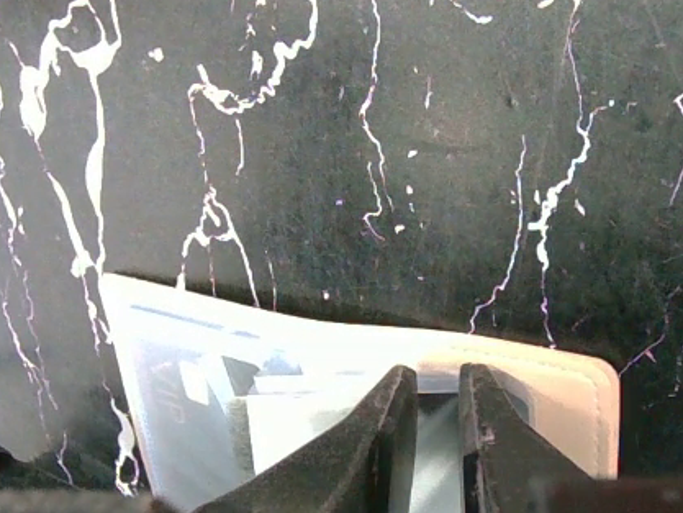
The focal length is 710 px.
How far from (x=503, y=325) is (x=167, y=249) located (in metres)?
0.102

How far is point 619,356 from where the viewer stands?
128mm

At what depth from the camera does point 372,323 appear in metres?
0.166

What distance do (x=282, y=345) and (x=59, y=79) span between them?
0.314 feet

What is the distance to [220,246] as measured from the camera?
0.626ft

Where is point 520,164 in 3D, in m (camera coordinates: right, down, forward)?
(0.034, -0.017, 0.131)

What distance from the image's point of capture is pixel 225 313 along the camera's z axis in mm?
196

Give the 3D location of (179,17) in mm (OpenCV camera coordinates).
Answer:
(-36, -54, 175)

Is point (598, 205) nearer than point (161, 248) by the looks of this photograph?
Yes

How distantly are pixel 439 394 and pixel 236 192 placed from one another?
2.77 inches

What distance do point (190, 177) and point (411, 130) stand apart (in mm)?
69

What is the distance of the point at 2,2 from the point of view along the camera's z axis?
0.216 metres

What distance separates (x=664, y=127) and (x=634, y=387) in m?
0.050

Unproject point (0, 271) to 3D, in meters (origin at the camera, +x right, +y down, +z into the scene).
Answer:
(-0.114, 0.006, 0.267)

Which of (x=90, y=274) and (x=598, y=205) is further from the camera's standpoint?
(x=90, y=274)

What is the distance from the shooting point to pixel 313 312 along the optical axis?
17.7 centimetres

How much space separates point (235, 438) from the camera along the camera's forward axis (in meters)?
0.206

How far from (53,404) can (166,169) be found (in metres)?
0.125

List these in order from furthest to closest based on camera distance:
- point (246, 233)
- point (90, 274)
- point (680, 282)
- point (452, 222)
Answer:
point (90, 274) → point (246, 233) → point (452, 222) → point (680, 282)

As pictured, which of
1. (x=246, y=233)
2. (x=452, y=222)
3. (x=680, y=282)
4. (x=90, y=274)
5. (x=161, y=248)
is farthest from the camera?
(x=90, y=274)

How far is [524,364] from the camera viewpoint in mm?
139

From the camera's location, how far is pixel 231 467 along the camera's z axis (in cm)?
21.5

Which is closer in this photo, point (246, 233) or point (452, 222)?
point (452, 222)
